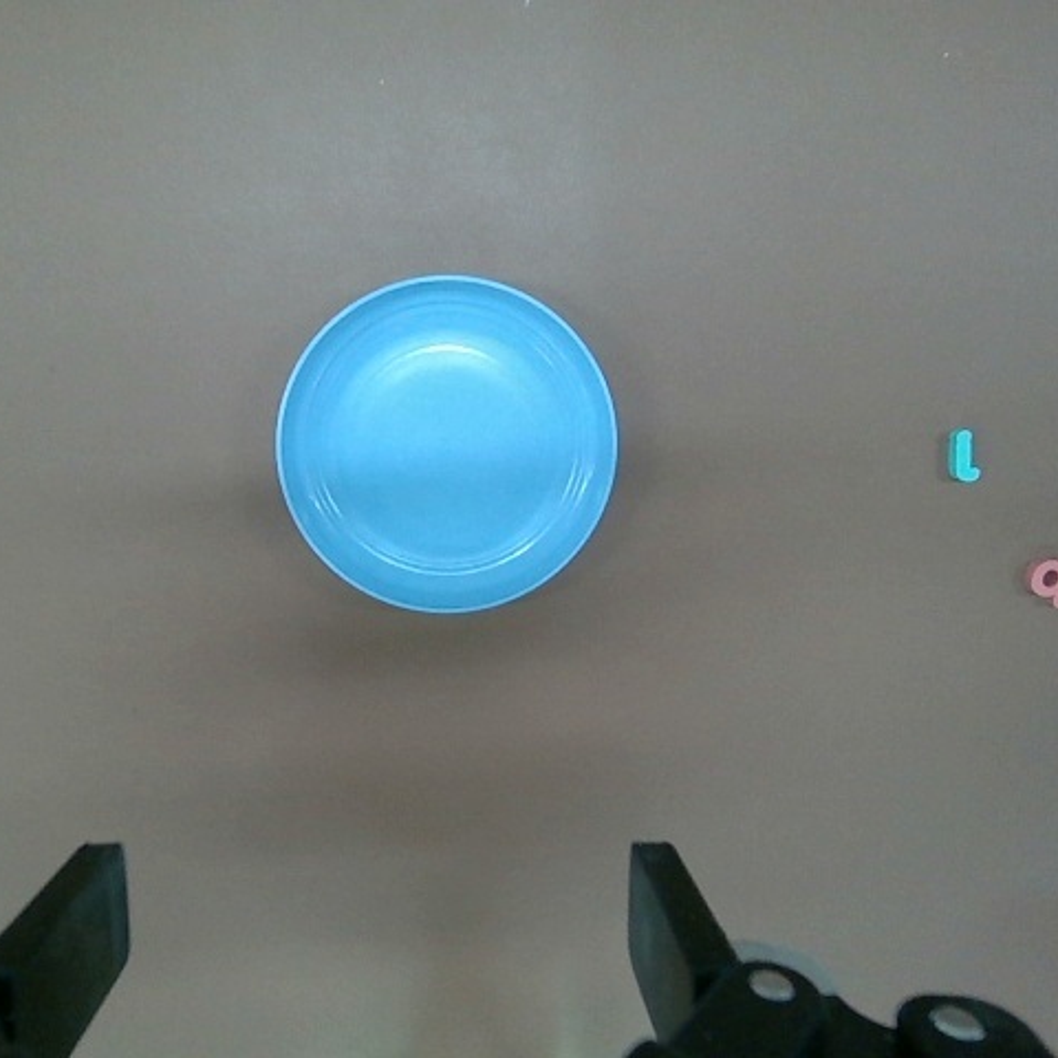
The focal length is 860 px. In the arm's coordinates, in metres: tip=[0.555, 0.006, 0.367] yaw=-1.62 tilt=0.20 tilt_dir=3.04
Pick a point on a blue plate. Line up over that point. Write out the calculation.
Blue plate: pixel (444, 430)
Spot straight below the gripper: (422, 468)
Gap right in the picture ≈ 0.014 m
Gap up in the picture ≈ 0.022 m
Picture right, in the arm's axes = (cos(yaw), sin(yaw)) = (cos(-1.62), sin(-1.62)) = (-0.049, -0.999)
Picture up, in the arm's axes = (-sin(yaw), cos(yaw)) = (0.999, -0.049)
Move = gap right × picture right + gap up × picture up = 0.014 × (-0.049, -0.999) + 0.022 × (0.999, -0.049) = (0.021, -0.015) m
New position = tip + move = (0.555, 0.006) + (0.021, -0.015) = (0.576, -0.009) m
Length of the move = √(0.021² + (-0.015)²) = 0.026 m
Lined up before moving (within 0.02 m)? 0.026 ≥ 0.02, so no
